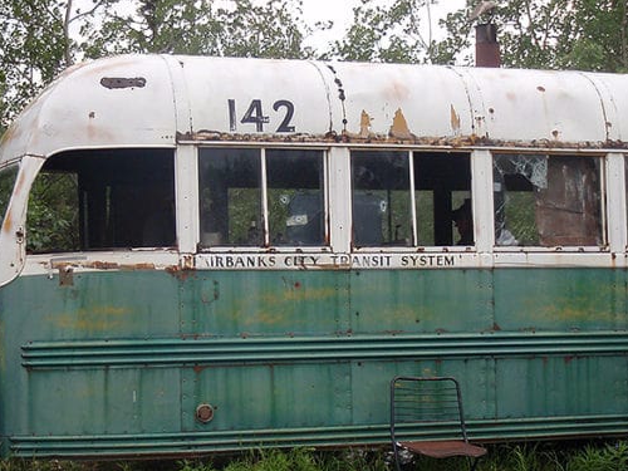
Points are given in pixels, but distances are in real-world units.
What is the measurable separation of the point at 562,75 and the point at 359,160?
5.92 feet

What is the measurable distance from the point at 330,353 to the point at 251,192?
1162 millimetres

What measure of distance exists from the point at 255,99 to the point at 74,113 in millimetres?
1151

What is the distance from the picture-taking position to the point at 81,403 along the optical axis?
6239 mm

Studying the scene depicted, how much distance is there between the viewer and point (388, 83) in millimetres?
6976

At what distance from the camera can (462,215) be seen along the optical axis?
7041 millimetres

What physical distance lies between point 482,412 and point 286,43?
56.5ft

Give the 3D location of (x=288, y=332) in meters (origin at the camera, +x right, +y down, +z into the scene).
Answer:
(-0.17, 0.62, 6.56)

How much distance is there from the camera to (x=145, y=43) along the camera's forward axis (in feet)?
64.5

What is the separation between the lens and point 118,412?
630 centimetres

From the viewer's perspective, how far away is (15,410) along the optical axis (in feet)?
20.2

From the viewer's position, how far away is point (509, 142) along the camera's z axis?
7.04 meters

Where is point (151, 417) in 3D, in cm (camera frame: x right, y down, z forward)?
(-101, 114, 634)

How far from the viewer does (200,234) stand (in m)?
6.44

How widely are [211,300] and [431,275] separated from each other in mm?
1482

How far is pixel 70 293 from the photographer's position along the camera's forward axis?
627cm

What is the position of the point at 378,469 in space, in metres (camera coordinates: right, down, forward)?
(0.43, 1.54, 6.70)

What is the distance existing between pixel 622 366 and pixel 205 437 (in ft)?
9.72
